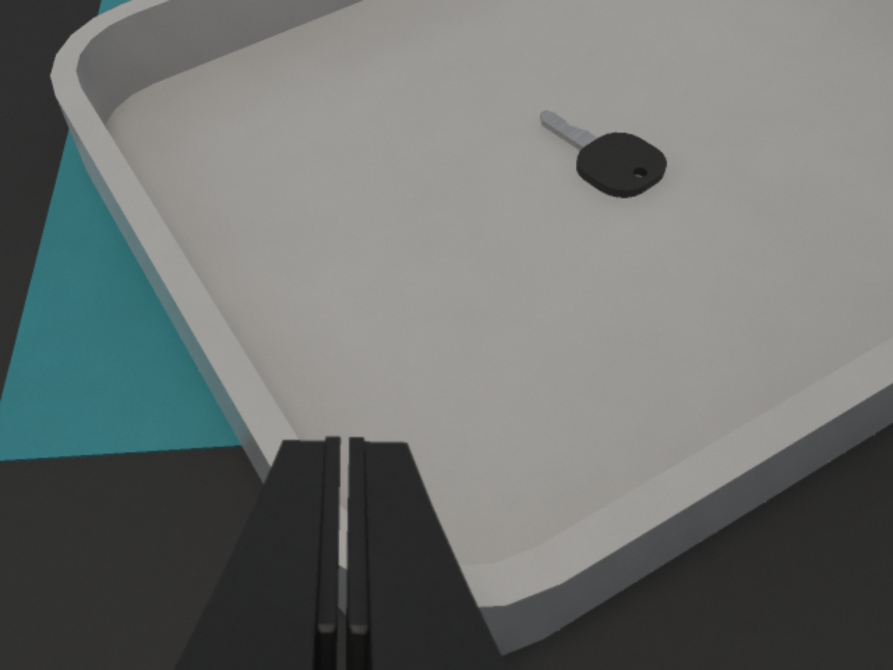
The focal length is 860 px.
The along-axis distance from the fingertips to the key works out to 16 centimeters.
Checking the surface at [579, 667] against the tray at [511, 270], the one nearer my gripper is the surface at [579, 667].
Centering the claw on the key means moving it 8 centimeters to the right and 0 centimeters up.
